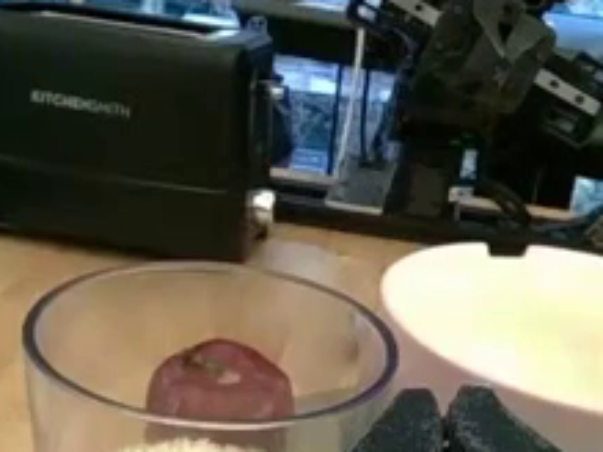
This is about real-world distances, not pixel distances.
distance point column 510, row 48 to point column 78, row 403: 40.8 cm
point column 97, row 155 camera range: 63.1 cm
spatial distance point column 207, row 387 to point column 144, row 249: 41.1 cm
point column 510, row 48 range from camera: 52.3 cm
